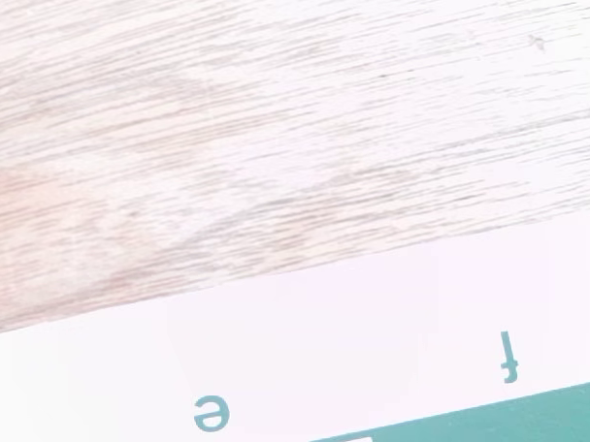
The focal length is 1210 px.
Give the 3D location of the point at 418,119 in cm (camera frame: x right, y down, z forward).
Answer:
(1.6, -1.4, 15.9)

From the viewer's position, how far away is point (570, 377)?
0.479 ft

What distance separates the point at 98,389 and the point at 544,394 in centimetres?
5.7

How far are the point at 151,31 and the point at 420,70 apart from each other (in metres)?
0.038

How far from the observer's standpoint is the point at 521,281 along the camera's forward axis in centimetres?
15.0

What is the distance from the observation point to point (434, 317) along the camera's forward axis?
0.491 feet

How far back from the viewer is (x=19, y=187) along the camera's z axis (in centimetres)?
16.2

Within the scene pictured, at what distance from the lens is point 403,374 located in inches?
5.83

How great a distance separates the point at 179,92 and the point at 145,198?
1.6cm

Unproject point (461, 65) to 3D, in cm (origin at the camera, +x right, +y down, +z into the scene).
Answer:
(2.2, -2.1, 16.0)

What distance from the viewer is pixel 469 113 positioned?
158 mm

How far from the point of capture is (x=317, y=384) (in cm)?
14.9

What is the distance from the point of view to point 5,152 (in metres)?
0.163

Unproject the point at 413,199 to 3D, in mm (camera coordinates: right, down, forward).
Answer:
(15, -3, 156)

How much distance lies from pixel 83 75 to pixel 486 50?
56 mm

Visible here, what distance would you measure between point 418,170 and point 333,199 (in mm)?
12

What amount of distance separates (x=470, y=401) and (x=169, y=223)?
0.046 meters

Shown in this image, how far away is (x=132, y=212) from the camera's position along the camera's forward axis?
6.25 inches
